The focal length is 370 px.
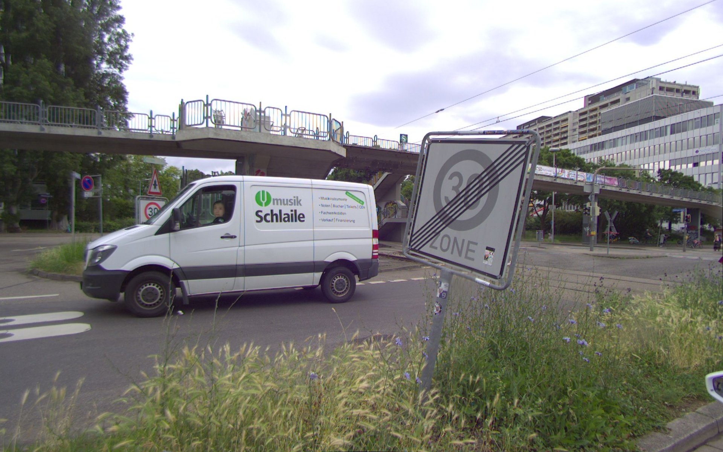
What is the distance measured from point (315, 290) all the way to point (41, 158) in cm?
4174

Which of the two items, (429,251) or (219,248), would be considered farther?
(219,248)

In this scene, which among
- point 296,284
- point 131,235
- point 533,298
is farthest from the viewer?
point 533,298

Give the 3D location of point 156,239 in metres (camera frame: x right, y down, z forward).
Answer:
(-3.28, 0.16, 5.86)

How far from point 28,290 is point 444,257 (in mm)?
8997

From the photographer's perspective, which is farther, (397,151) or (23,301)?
(397,151)

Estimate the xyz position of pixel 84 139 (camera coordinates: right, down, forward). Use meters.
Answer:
(-14.03, -4.30, 18.61)

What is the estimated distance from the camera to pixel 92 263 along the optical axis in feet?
18.3

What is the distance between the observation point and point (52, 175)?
39.2 meters

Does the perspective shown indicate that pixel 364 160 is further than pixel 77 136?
Yes

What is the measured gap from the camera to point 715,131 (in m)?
74.3

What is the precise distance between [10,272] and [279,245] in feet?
30.4

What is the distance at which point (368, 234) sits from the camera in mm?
7612

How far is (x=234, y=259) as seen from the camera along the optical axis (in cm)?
637

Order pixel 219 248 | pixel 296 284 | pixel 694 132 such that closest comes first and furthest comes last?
1. pixel 219 248
2. pixel 296 284
3. pixel 694 132

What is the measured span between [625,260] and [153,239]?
17.8 metres

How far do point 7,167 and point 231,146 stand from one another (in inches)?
1225

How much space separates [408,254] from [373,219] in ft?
16.3

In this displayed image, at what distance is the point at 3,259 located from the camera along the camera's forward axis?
13.2 m

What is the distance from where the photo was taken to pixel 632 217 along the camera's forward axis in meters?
57.5

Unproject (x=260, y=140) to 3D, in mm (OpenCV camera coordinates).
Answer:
(-3498, -2867, 12492)

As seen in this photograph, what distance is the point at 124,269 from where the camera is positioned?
566 cm

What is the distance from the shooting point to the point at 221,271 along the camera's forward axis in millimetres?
6215
